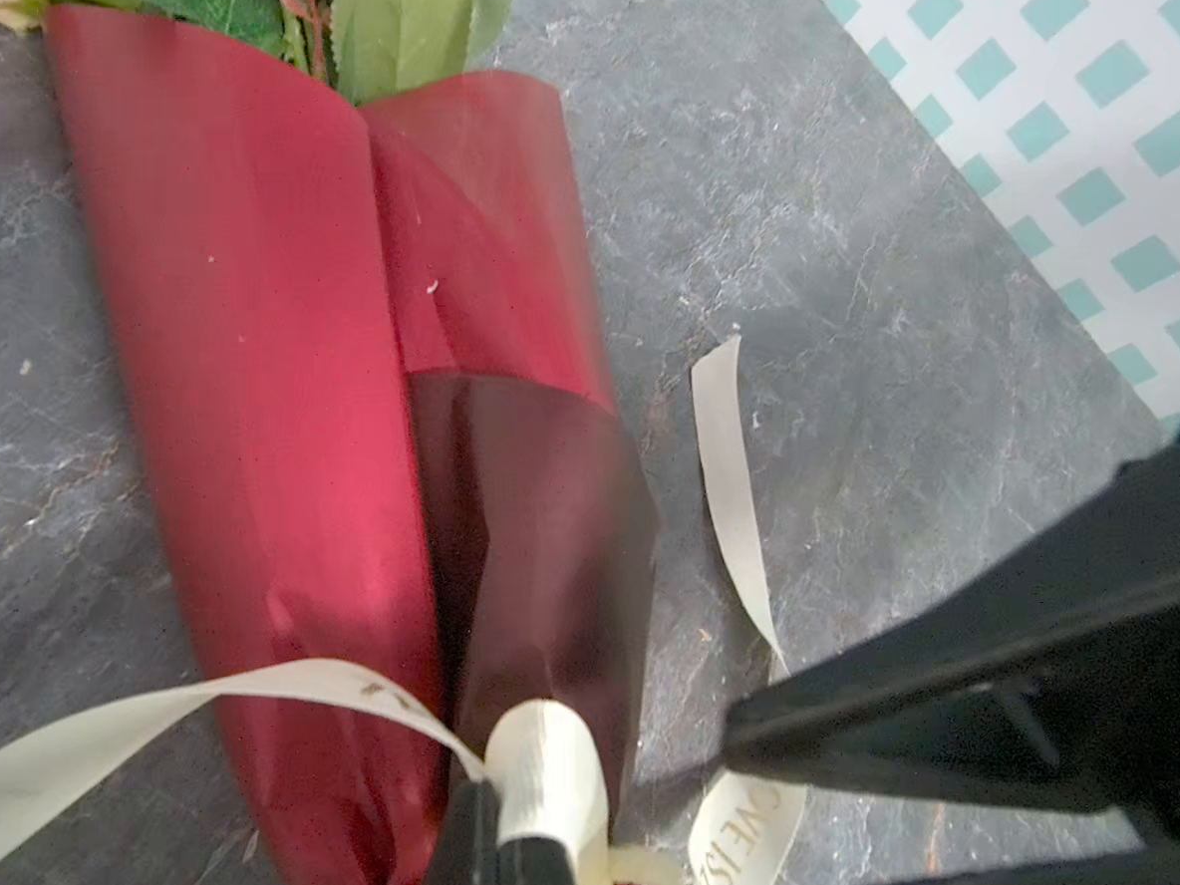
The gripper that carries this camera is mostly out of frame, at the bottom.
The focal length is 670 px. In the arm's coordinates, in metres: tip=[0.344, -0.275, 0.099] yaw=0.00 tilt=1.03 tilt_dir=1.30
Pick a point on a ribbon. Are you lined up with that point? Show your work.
Ribbon: pixel (549, 763)
Going straight down, the gripper lands at: (397, 831)
Error right in the image: about 0.005 m
Error up in the image: about 0.007 m
Image right, in the arm's axes = (cos(yaw), sin(yaw)) = (cos(0.00), sin(0.00)) = (1.000, 0.000)
Image up, in the arm's axes = (-sin(yaw), cos(yaw)) = (0.000, 1.000)
Move = error right * image right + error up * image up = 0.005 * (1.000, 0.000) + 0.007 * (0.000, 1.000) = (0.005, 0.007) m
Target = tip + move = (0.344, -0.275) + (0.005, 0.007) = (0.349, -0.268) m
Distance to move = sqrt(0.005^2 + 0.007^2) = 0.009 m
Lined up (within 0.02 m)? 0.009 < 0.02, so yes
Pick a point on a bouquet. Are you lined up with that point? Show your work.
Bouquet: pixel (252, 382)
Going straight down, the gripper lands at: (397, 831)
Error right in the image: about -0.041 m
Error up in the image: about 0.081 m
Image right, in the arm's axes = (cos(yaw), sin(yaw)) = (cos(0.00), sin(0.00)) = (1.000, 0.000)
Image up, in the arm's axes = (-sin(yaw), cos(yaw)) = (0.000, 1.000)
Move = error right * image right + error up * image up = -0.041 * (1.000, 0.000) + 0.081 * (0.000, 1.000) = (-0.041, 0.081) m
Target = tip + move = (0.344, -0.275) + (-0.041, 0.081) = (0.303, -0.194) m
Distance to move = sqrt((-0.041)^2 + 0.081^2) = 0.091 m
Lined up (within 0.02 m)? 0.091 >= 0.02, so no
